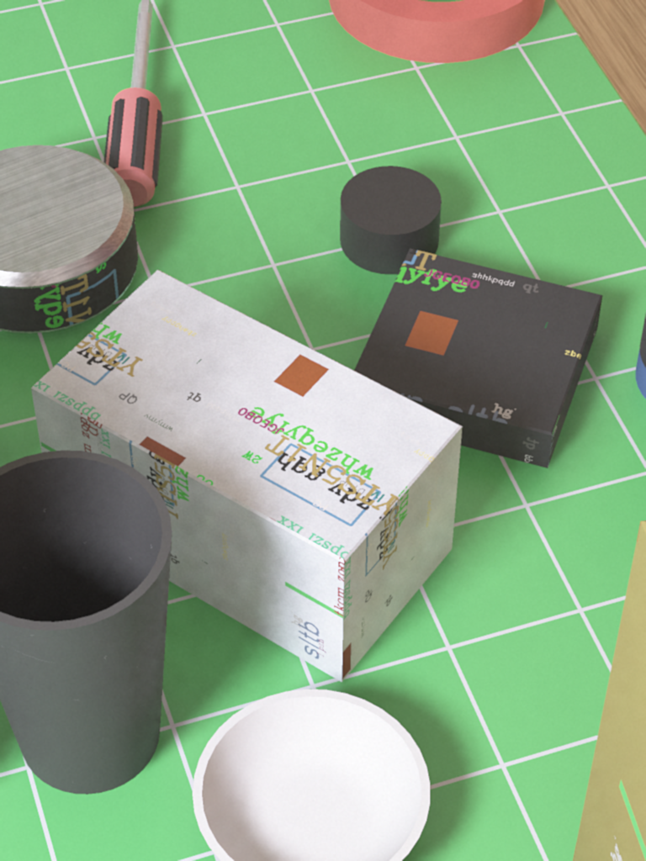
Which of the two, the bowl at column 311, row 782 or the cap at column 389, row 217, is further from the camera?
the cap
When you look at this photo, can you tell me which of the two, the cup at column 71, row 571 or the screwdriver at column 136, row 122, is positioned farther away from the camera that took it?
the screwdriver
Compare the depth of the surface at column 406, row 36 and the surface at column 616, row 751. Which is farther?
the surface at column 406, row 36
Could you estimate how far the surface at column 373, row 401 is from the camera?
70.2 centimeters
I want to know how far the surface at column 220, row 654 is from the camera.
71.9 centimeters
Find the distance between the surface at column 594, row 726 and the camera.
69.9 centimeters
